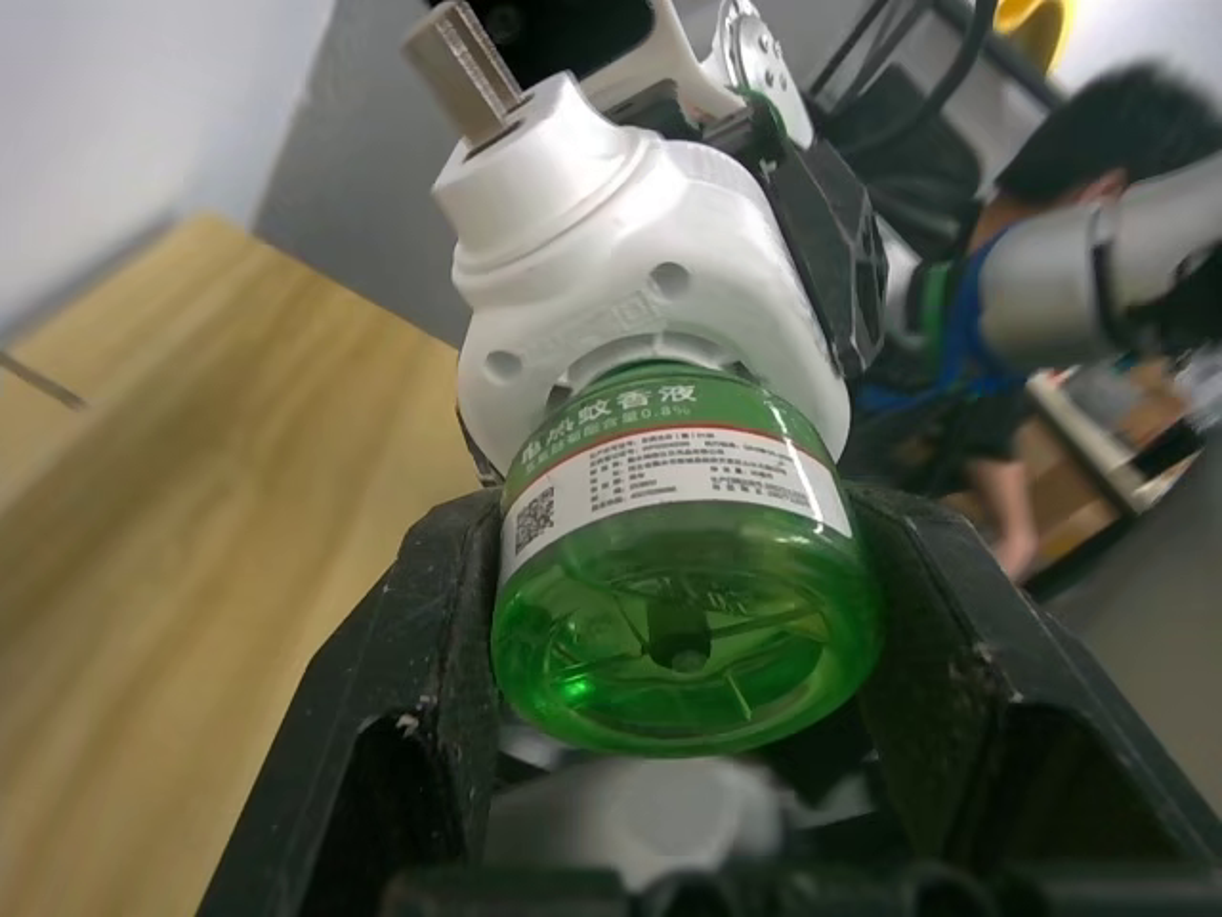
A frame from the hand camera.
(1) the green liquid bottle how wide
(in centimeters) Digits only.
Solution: 3.5
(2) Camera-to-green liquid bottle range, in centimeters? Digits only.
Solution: 7.4
